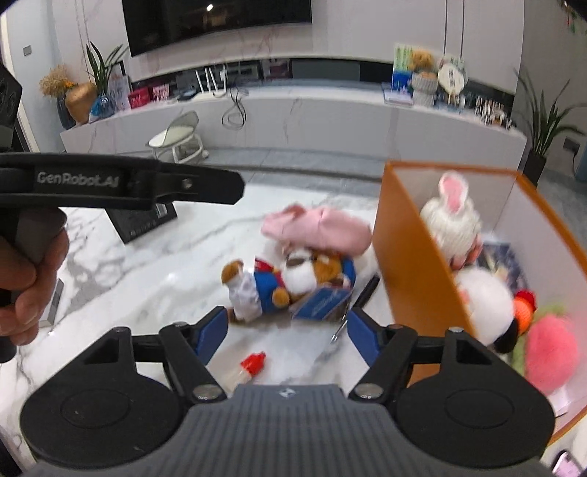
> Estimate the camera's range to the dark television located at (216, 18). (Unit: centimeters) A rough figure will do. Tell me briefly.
The dark television located at (216, 18) is at a depth of 108 cm.
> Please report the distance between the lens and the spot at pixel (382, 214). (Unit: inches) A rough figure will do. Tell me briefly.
The spot at pixel (382, 214) sits 12 in from the camera.
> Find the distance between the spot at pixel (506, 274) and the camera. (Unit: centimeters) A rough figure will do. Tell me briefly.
The spot at pixel (506, 274) sits 26 cm from the camera.
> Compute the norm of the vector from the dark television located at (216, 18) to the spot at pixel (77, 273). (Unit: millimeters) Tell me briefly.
From the dark television located at (216, 18) to the spot at pixel (77, 273) it is 1499 mm.
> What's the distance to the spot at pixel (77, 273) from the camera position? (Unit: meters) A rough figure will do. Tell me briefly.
Seen from the camera, the spot at pixel (77, 273) lies at a depth of 0.34 m.
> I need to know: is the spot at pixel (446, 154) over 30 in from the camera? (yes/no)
yes
